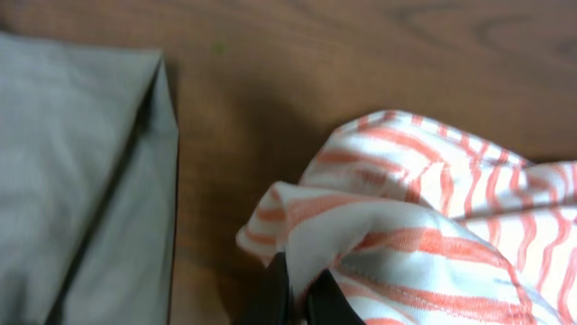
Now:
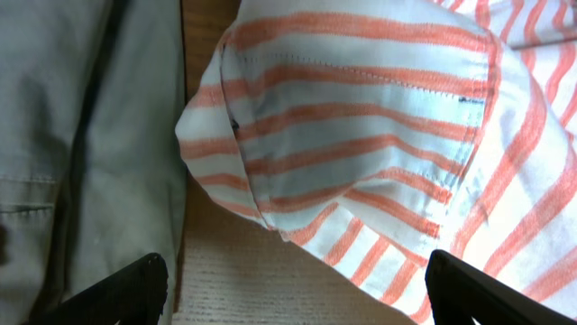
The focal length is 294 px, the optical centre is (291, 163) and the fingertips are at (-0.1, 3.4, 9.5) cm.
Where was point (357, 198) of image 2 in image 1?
out of view
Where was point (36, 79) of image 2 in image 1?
[21, 268]
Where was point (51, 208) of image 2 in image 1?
out of view
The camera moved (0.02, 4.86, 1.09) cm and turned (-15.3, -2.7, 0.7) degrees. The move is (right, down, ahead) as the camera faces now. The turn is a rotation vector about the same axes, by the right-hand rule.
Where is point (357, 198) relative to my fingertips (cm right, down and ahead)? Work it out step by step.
Same point in image 1: out of view, so can't triangulate
Estimated depth ≈ 15.4 cm
Right of the camera = (x - centre x) * depth / focal length = (357 - 291) * 15.4 / 294 = 3.5 cm
Down from the camera = (y - centre y) * depth / focal length = (198 - 163) * 15.4 / 294 = 1.8 cm
From the fingertips = (right, down, depth) - fingertips = (3.5, 1.8, 15.4) - (-0.1, 3.4, 9.5) = (3.6, -1.6, 5.9) cm
Between the fingers? no
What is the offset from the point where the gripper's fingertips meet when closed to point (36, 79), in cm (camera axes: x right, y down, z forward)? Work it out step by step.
Same point in image 1: (21, 268)
Lens distortion: small
With the camera's turn undone = (21, 268) rotated by (15.3, 2.7, -0.7) degrees = (60, 186)
Parallax in y = 186 - 79 = 107 px
Pixels from centre = 186 - 163 = 23 px
Depth = (focal length * move down - pixels from centre * move ahead) / parallax = (294 * 4.86 - 23 * 1.09) / 107 = (1428.84 - 25.07) / 107 = 1403.77 / 107 = 13.1 cm
Right of the camera = (x - centre x) * depth / focal length = (36 - 291) * 13.1 / 294 = -11.4 cm
Down from the camera = (y - centre y) * depth / focal length = (79 - 163) * 13.1 / 294 = -3.7 cm
From the fingertips = (right, down, depth) - fingertips = (-11.4, -3.7, 13.1) - (-0.1, 3.4, 9.5) = (-11.3, -7.1, 3.6) cm
Between the fingers? no
